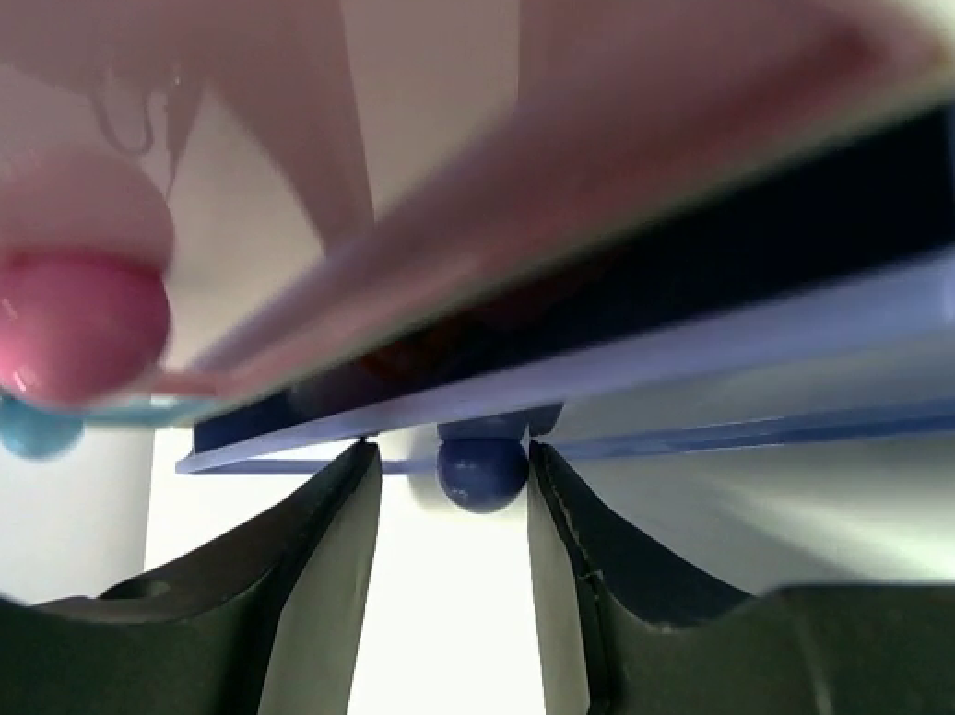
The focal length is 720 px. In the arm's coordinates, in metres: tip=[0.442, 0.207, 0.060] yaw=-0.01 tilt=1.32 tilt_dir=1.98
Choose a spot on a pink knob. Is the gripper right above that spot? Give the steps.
Pink knob: pixel (70, 325)
Spot straight below the gripper: (471, 462)
Error right in the image ≈ 0.048 m (measured in the arm's xy plane; from this camera angle, the point appears left of the landing spot)
Error up in the image ≈ 0.005 m
Image right, in the arm's axes = (cos(yaw), sin(yaw)) = (cos(-0.01), sin(-0.01)) = (1.000, -0.010)
Image up, in the arm's axes = (-sin(yaw), cos(yaw)) = (0.010, 1.000)
Move = error right × image right + error up × image up = 0.048 × (1.000, -0.010) + 0.005 × (0.010, 1.000) = (0.048, 0.005) m
Target = tip + move = (0.442, 0.207) + (0.048, 0.005) = (0.490, 0.212) m
Length of the move = √(0.048² + 0.005²) = 0.048 m
Lined up (within 0.02 m)? 0.048 ≥ 0.02, so no
